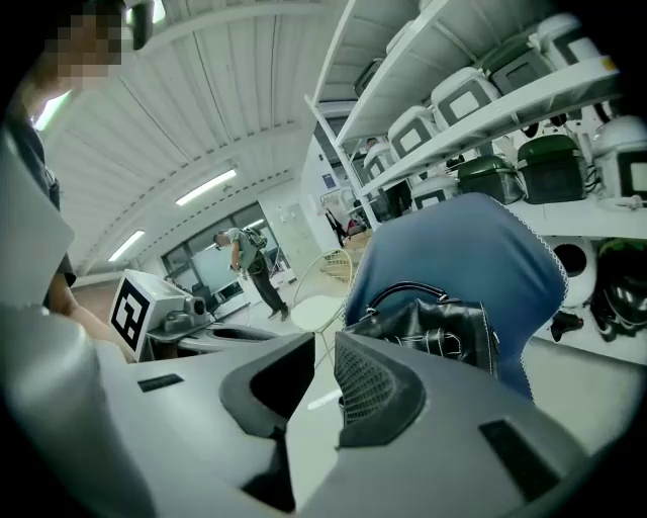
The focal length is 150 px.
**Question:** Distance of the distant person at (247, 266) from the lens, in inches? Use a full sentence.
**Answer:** Seen from the camera, the distant person at (247, 266) lies at a depth of 79.7 inches.

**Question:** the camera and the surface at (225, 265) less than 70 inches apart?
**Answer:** No.

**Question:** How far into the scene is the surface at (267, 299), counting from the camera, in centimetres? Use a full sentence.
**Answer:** From the viewpoint of this photo, the surface at (267, 299) is 222.6 centimetres away.

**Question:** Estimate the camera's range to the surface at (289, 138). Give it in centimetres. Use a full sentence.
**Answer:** The surface at (289, 138) is at a depth of 259.5 centimetres.

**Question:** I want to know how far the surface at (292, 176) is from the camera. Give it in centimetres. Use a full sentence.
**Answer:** The estimated depth of the surface at (292, 176) from the camera is 412.7 centimetres.

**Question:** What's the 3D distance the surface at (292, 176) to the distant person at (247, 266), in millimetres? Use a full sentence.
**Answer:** Between the surface at (292, 176) and the distant person at (247, 266), the distance is 3283 millimetres.

